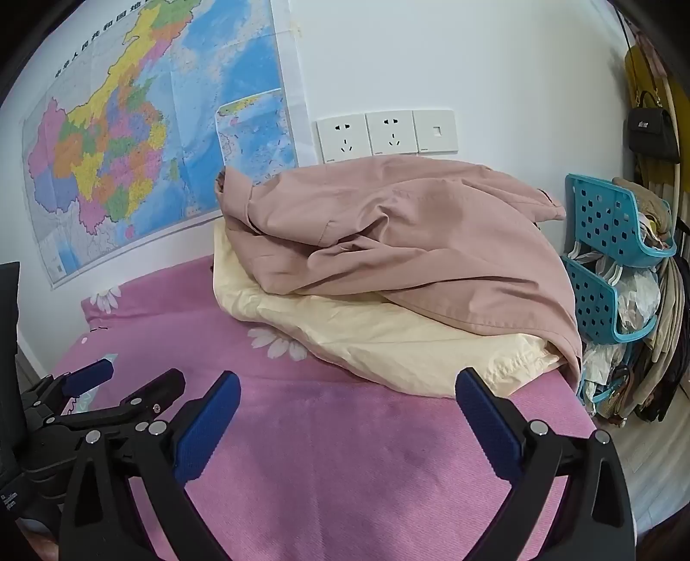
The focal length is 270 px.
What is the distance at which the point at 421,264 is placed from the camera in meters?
0.253

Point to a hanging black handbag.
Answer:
[651, 133]

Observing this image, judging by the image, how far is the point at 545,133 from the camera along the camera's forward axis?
411 mm

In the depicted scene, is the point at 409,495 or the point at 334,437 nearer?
the point at 409,495

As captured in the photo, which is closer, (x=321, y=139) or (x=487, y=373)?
(x=487, y=373)

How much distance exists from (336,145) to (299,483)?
46.9 centimetres

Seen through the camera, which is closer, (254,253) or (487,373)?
(487,373)

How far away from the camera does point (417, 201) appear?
0.978ft

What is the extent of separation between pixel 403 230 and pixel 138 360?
0.448 metres

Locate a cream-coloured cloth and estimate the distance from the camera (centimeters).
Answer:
(388, 341), 24.3 centimeters

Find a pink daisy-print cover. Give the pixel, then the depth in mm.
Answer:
(345, 453), 193 mm

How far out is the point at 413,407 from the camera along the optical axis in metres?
0.221

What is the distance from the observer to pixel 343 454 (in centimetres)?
19.3

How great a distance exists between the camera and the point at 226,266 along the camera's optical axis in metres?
0.340

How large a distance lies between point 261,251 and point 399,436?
25.3 cm

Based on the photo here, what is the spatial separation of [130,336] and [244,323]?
0.909 ft

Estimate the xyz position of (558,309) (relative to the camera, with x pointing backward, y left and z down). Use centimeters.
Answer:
(-21.8, -23.0, 1.4)

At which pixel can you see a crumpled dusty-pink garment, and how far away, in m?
(406, 237), 0.284 m

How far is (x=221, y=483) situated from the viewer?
0.571ft

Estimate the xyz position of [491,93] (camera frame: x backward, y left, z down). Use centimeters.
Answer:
(-36.7, -30.5, -42.0)

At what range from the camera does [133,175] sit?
1.266ft

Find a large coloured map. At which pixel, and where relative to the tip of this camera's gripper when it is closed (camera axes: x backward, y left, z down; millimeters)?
(151, 142), offset (-229, 388, -345)
